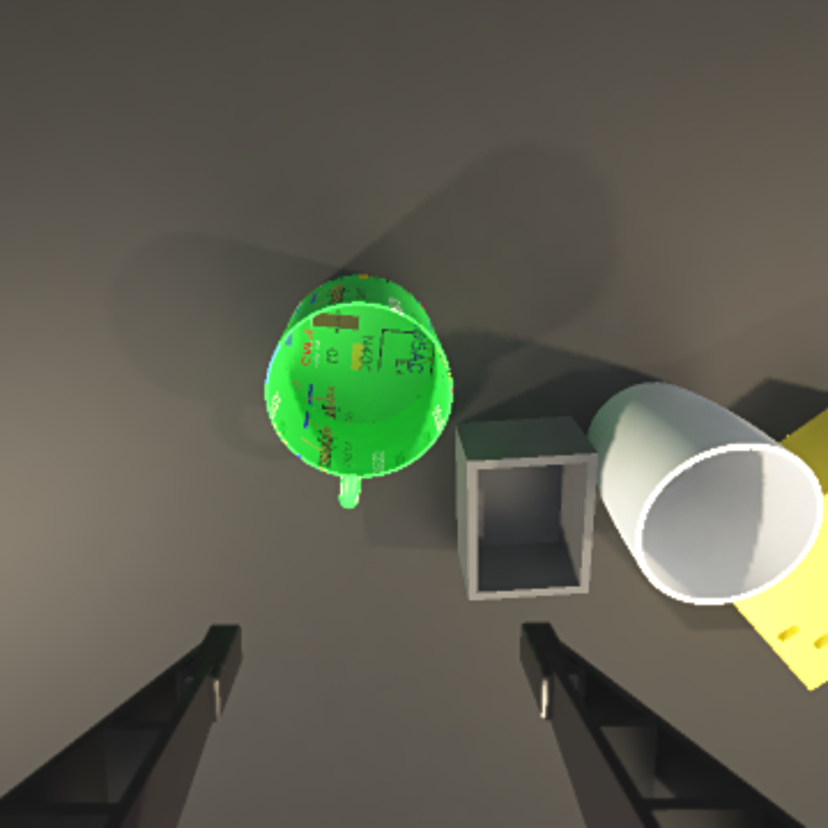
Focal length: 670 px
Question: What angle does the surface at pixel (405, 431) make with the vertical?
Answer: Approximately 1 deg

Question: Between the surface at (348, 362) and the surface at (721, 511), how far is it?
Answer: Approximately 22.4 centimeters

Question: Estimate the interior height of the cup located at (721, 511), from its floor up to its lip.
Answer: Approximately 9.5 centimeters

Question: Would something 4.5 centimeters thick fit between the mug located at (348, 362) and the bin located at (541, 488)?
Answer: Nope

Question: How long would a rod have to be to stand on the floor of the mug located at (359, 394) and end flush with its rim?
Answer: Approximately 6.2 centimeters

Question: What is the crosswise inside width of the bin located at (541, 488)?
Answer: Approximately 5.9 centimeters

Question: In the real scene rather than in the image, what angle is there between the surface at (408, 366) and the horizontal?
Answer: Approximately 0 deg

